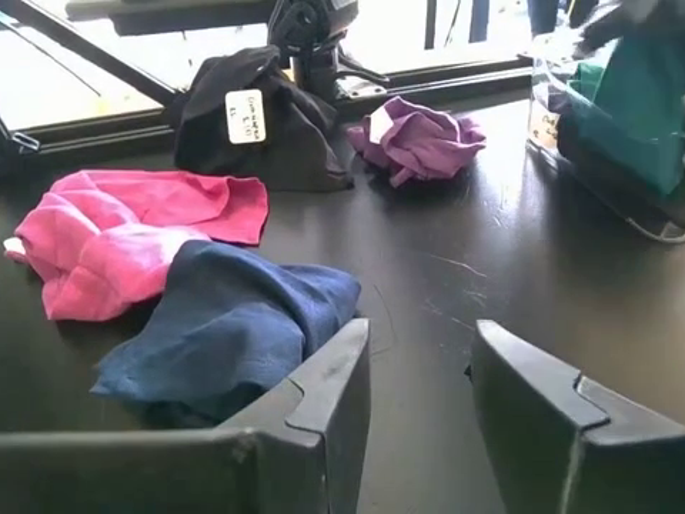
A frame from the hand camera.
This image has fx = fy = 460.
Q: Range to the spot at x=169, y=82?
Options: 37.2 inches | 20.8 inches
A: 20.8 inches
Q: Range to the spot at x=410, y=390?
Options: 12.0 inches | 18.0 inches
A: 12.0 inches
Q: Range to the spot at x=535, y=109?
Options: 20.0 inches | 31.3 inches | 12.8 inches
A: 20.0 inches
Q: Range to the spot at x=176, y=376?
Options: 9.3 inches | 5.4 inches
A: 9.3 inches
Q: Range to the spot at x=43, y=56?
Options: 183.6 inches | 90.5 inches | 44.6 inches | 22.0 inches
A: 22.0 inches
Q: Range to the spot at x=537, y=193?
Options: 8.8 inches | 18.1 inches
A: 18.1 inches
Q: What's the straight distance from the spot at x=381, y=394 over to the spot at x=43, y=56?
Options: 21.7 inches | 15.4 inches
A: 21.7 inches
